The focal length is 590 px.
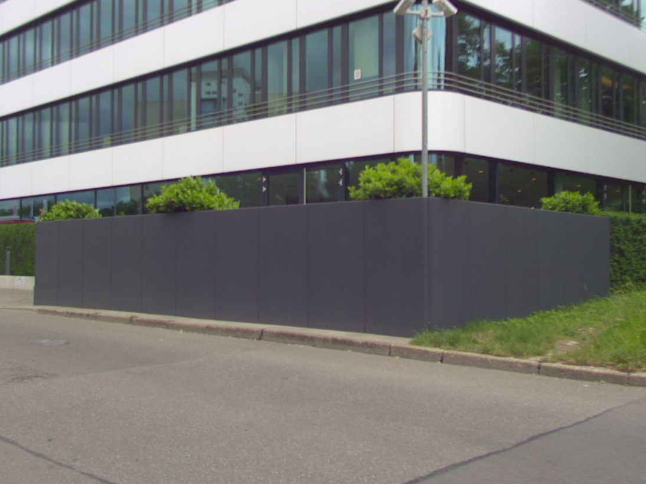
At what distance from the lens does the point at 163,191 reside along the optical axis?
10875mm

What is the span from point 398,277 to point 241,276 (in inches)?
114

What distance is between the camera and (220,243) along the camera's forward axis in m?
9.94

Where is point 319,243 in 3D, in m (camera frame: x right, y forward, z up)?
(-0.06, 8.75, -0.02)

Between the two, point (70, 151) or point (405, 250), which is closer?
point (405, 250)

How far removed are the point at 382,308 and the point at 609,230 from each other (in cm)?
600

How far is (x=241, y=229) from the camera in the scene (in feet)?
31.8

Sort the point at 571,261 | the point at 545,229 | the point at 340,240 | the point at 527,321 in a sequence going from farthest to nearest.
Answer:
the point at 571,261 → the point at 545,229 → the point at 527,321 → the point at 340,240

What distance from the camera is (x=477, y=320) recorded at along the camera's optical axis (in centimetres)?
836

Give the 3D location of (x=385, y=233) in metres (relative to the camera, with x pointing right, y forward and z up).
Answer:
(0.85, 8.11, 0.12)

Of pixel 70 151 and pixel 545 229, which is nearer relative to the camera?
pixel 545 229

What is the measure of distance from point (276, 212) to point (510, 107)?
27.5 ft

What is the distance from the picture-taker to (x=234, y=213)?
9.77 meters

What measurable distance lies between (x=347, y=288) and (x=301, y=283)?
2.74 feet

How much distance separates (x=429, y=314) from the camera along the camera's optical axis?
777 cm

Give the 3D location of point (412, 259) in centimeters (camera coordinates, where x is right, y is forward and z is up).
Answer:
(119, 795, -23)

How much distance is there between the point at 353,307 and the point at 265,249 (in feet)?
6.10

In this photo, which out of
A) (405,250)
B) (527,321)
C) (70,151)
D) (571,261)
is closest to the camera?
(405,250)

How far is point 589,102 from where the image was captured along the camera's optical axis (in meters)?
30.8

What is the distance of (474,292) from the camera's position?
8.41 m

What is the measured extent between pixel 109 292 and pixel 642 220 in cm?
1147

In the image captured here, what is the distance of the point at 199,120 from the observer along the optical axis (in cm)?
1790

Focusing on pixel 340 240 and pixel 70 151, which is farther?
pixel 70 151
